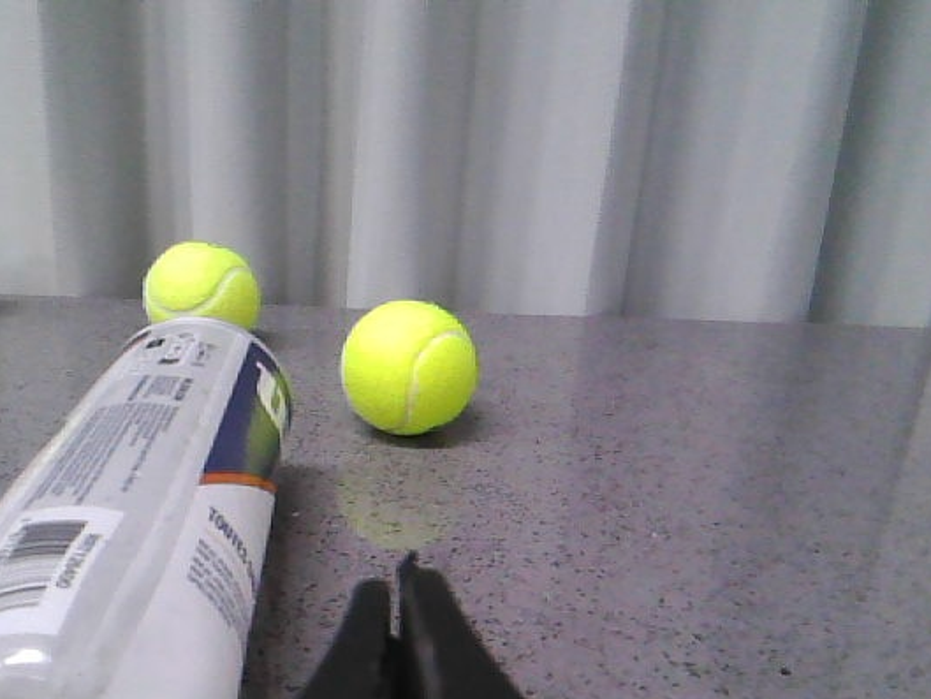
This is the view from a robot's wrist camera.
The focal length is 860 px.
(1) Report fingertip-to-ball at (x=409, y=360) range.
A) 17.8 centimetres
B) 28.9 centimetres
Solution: B
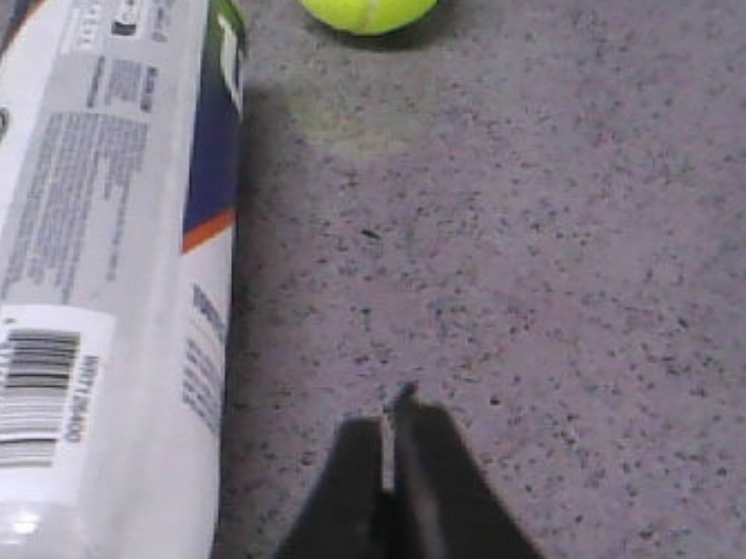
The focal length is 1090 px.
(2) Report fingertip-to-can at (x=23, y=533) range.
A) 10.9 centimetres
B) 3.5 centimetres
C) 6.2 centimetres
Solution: A
